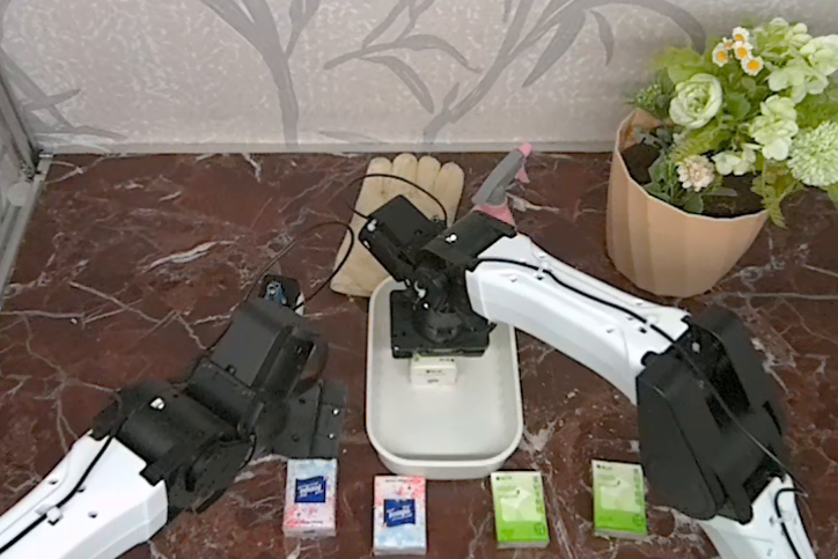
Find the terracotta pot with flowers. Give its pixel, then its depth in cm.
(727, 133), 87.5 cm
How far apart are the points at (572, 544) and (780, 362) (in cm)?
34.8
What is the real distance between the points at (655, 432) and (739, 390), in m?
0.067
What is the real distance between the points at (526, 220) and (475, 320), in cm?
45.3
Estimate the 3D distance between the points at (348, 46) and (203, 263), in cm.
34.5
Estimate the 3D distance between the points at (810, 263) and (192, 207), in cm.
82.3
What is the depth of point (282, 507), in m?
0.881
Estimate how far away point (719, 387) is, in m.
0.624
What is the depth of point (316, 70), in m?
1.173
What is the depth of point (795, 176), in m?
0.858
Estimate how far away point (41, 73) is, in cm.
115.9
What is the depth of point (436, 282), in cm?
71.5
